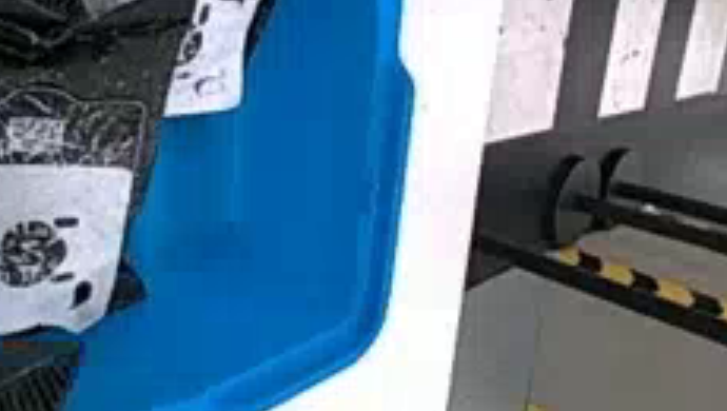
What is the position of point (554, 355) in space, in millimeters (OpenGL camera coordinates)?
(688, -544, -2544)

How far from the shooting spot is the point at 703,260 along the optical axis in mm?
2467

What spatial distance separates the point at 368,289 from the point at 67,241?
12.4 centimetres

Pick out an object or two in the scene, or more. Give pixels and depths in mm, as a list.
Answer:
- black packet (20,229): 194 mm

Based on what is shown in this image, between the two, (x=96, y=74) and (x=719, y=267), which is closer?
(x=96, y=74)

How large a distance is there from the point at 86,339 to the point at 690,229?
222.2 centimetres

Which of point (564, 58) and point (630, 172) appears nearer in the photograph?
point (564, 58)

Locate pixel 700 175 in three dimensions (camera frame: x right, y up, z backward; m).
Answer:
(1.700, 0.156, -3.568)

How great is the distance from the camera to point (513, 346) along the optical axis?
2432 millimetres

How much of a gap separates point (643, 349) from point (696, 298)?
24.1 centimetres

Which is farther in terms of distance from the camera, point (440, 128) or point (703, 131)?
point (703, 131)

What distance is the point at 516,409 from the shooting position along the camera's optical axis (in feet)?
8.522

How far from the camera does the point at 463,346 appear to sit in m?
2.170

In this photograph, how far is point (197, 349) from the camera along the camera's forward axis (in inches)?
9.97

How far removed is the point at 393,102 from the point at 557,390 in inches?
98.55

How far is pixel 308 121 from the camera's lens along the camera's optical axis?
0.276 meters

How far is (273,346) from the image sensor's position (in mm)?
264

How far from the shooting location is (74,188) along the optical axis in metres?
0.200
